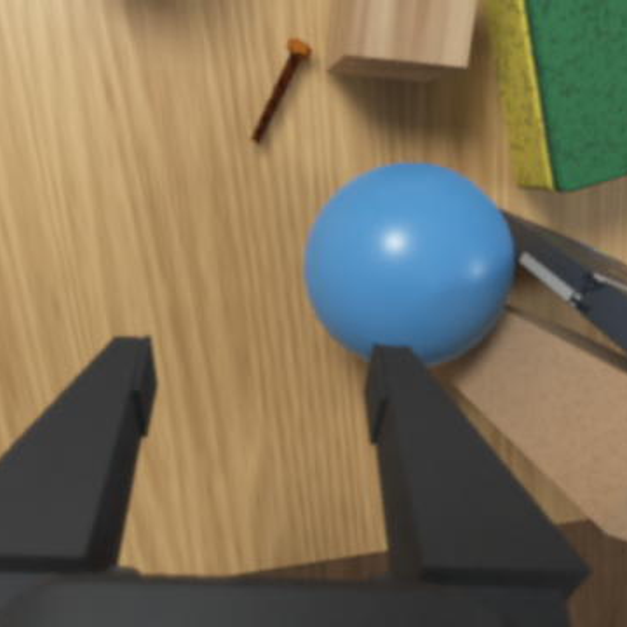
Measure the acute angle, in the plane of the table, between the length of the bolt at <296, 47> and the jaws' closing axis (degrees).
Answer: 65 deg
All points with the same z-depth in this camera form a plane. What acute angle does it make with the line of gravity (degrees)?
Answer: 74 deg
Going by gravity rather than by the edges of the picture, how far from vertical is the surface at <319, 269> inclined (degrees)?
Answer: 22 deg
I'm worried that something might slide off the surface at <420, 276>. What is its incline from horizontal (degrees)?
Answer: 10 deg
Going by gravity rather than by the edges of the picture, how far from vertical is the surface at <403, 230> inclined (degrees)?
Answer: 55 deg
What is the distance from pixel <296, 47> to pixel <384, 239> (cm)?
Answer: 8.0 cm
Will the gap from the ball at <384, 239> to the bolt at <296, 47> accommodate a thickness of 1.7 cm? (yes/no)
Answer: Yes
